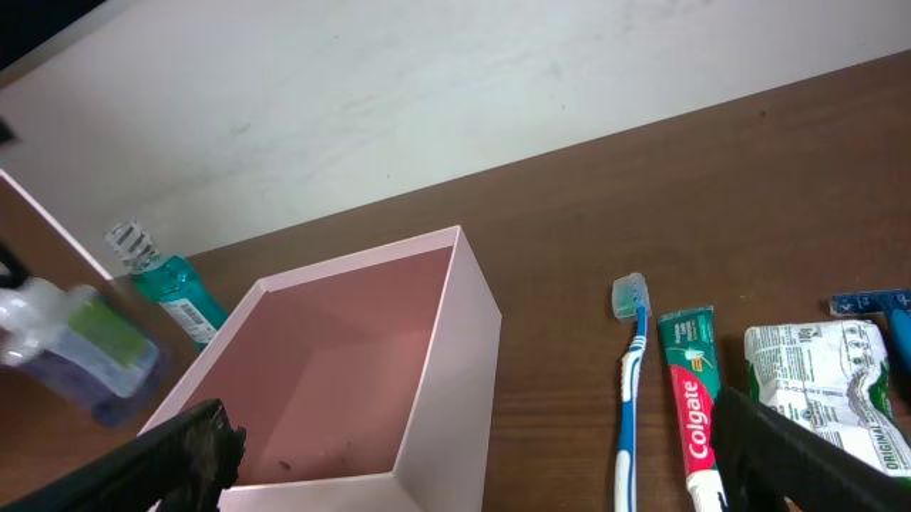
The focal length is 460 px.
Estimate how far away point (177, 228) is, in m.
0.839
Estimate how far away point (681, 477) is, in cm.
22.8
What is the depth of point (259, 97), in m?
0.649
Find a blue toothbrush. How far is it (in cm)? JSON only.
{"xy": [631, 292], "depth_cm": 32.7}
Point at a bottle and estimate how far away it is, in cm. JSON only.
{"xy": [165, 278], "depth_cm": 41.9}
